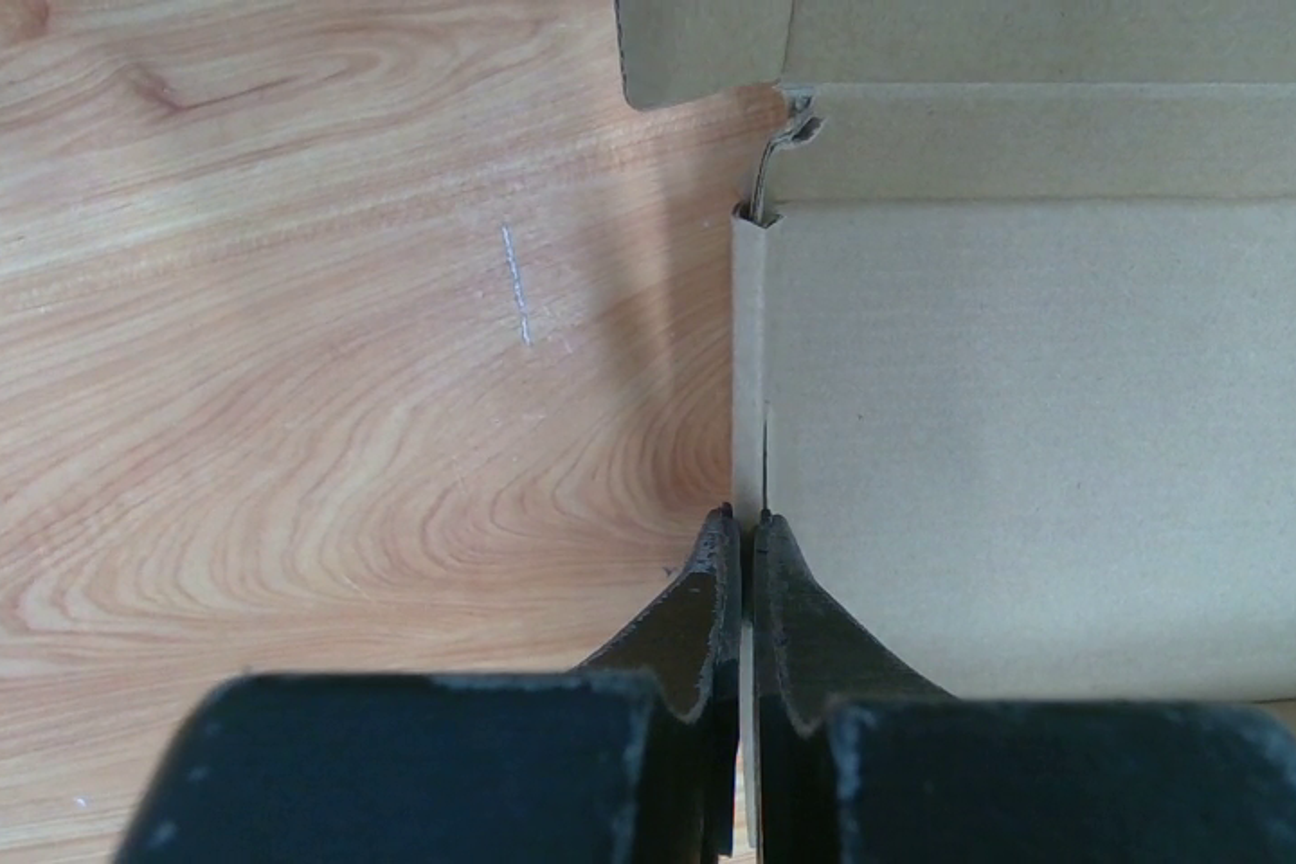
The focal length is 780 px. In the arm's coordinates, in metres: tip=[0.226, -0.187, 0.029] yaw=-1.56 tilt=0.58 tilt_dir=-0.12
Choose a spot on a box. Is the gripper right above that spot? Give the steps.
Box: at (1122, 225)
Spot straight below the gripper: (742, 492)
Offset right in the image ≈ 0.077 m
Offset up in the image ≈ 0.057 m
Image right, in the arm's axes = (cos(yaw), sin(yaw)) = (cos(-1.56), sin(-1.56)) = (0.011, -1.000)
Image up, in the arm's axes = (-sin(yaw), cos(yaw)) = (1.000, 0.011)
Move = offset right × image right + offset up × image up = 0.077 × (0.011, -1.000) + 0.057 × (1.000, 0.011) = (0.058, -0.076) m
Goal = tip + move = (0.226, -0.187) + (0.058, -0.076) = (0.284, -0.263) m
Distance to move = √(0.058² + (-0.076)²) = 0.096 m
Lined up (within 0.02 m)? 0.096 ≥ 0.02, so no
